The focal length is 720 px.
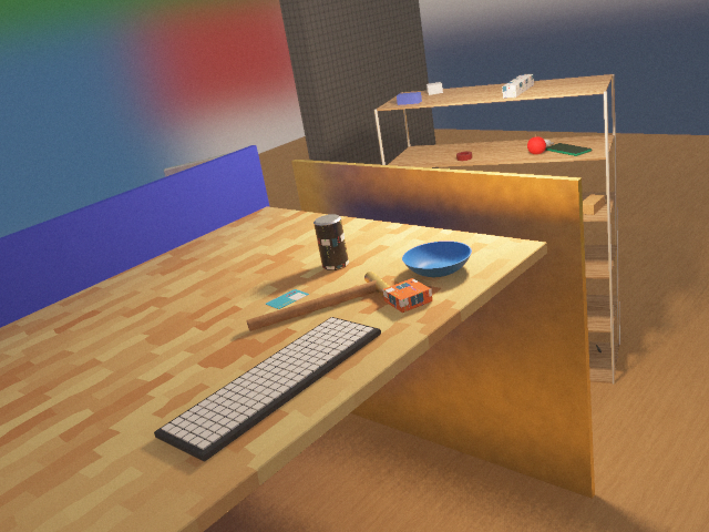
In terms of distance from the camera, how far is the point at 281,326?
4.940ft

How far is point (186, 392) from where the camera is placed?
132.0cm

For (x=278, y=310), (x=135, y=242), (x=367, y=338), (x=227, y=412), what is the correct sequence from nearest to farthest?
(x=227, y=412) < (x=367, y=338) < (x=278, y=310) < (x=135, y=242)

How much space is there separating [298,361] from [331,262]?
44.7cm

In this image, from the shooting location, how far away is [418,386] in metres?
2.428

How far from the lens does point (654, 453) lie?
2.247 m

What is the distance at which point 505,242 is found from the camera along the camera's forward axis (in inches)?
67.99

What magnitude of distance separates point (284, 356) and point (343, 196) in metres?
1.034

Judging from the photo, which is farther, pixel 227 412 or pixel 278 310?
pixel 278 310

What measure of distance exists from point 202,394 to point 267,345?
18.1cm

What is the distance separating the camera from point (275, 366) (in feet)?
4.343

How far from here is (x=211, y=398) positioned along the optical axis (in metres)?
1.254

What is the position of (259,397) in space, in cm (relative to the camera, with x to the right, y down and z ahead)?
(-16.0, 22.2, 123.1)

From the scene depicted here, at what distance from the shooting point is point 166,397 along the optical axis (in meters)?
1.317

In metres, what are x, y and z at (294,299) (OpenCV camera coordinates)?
(-0.134, 0.075, 1.617)

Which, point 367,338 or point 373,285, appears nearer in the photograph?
point 367,338

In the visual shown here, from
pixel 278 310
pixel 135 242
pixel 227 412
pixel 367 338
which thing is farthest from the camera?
pixel 135 242

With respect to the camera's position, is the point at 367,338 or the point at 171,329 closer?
the point at 367,338

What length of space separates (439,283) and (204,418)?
61.0 centimetres

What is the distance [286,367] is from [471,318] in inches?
37.89

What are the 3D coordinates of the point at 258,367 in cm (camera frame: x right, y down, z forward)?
(-17.4, 18.5, 132.7)

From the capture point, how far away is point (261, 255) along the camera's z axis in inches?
75.36

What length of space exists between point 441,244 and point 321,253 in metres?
0.285
